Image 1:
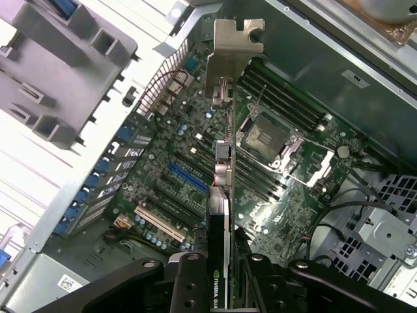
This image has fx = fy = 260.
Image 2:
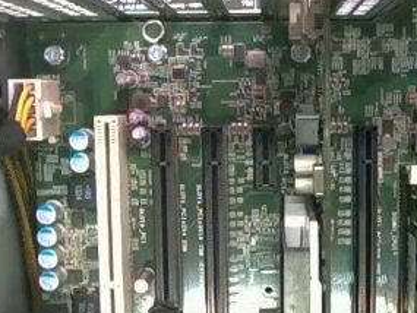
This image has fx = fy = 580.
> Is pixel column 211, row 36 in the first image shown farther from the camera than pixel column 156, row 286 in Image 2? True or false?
true
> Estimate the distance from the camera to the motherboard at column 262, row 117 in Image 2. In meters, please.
0.236 m
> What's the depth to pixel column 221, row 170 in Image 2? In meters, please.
0.238 m
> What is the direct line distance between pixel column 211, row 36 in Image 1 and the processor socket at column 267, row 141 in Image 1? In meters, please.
0.170 m
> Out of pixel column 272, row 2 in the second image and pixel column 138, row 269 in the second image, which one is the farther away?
pixel column 138, row 269 in the second image
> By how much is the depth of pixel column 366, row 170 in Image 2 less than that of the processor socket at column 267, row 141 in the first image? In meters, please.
0.165 m
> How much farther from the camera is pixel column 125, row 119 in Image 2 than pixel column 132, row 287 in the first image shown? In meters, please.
0.147 m
